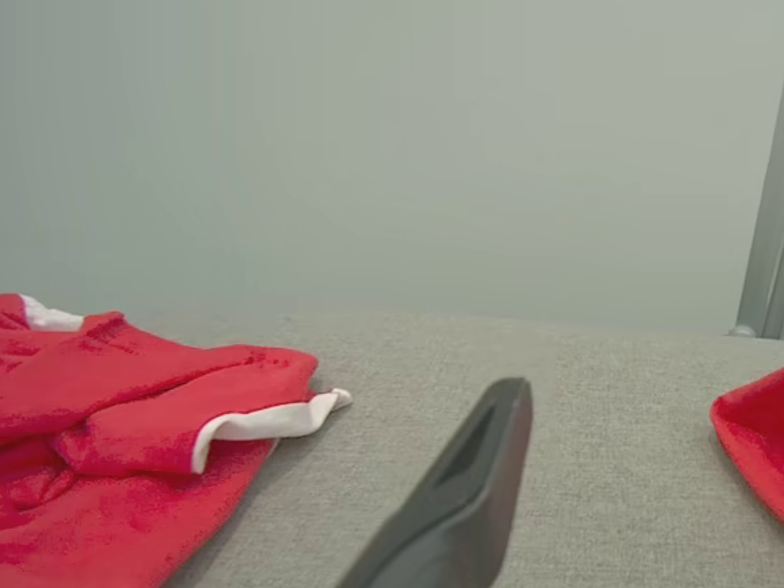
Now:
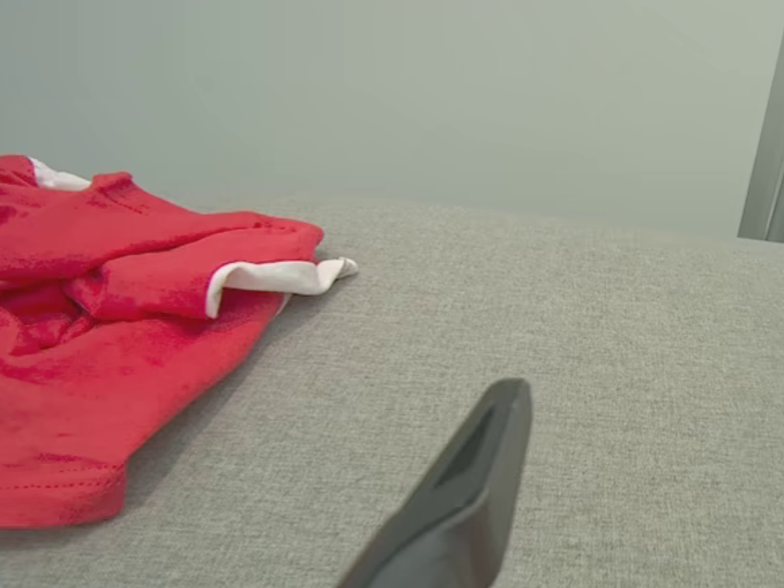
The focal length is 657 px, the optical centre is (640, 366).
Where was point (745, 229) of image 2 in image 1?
[742, 327]
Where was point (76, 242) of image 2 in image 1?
[62, 395]
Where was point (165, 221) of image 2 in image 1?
[155, 361]
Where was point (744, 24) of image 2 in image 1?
[735, 120]
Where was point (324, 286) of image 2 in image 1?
[316, 424]
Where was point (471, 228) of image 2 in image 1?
[468, 344]
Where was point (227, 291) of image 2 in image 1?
[215, 444]
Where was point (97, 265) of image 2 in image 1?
[83, 417]
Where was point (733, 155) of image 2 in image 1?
[729, 243]
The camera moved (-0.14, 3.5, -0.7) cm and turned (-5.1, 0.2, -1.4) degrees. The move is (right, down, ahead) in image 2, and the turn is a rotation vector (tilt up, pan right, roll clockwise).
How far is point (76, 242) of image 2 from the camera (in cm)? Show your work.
Match in image 1: (62, 395)
Lens distortion: too large to triangulate
Depth by eye ≈ 26.7 cm
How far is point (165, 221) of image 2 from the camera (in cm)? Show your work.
Match in image 1: (155, 361)
Lens distortion: too large to triangulate
Depth by eye ≈ 30.3 cm
